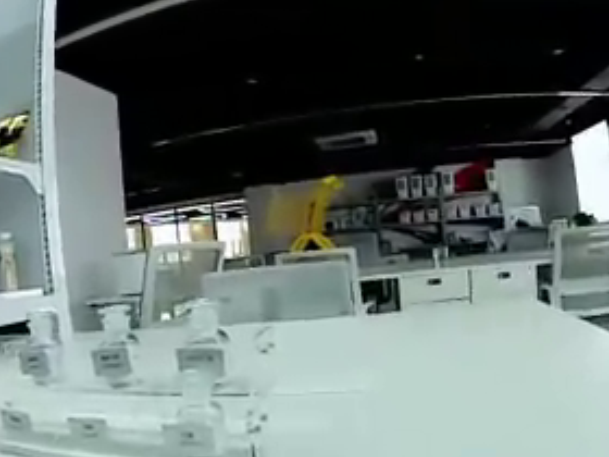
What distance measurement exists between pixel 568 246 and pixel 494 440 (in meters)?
2.318

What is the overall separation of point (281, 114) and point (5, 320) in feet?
15.125

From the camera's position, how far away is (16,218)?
1.198m

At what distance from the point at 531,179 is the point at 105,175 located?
564.5 cm

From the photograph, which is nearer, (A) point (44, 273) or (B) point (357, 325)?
(B) point (357, 325)

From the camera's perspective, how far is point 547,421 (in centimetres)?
40.2

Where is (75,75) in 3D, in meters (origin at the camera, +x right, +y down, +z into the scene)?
(-2.049, -1.477, 3.698)

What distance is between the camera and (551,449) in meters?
0.341

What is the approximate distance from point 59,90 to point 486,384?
140.85 inches

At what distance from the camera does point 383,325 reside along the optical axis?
105.5 centimetres

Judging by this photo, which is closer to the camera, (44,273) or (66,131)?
(44,273)

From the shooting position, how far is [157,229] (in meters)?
5.755

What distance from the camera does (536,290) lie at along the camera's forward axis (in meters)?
2.352

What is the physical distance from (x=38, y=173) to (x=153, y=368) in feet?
3.366

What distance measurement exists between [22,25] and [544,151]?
21.913ft

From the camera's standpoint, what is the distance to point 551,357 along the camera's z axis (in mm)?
613

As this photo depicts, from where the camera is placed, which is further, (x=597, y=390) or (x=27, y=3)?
(x=27, y=3)

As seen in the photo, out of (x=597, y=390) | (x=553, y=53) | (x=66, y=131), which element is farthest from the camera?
(x=553, y=53)

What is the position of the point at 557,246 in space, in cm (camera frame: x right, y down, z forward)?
(143.4, 6.7, 230.8)

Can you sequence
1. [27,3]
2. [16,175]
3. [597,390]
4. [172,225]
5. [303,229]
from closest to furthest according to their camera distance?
[597,390] → [16,175] → [27,3] → [303,229] → [172,225]

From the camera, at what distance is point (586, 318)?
2.264 m

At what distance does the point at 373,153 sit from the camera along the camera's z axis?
6.318 m

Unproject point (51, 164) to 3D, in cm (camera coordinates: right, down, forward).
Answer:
(-76.2, -21.4, 124.2)
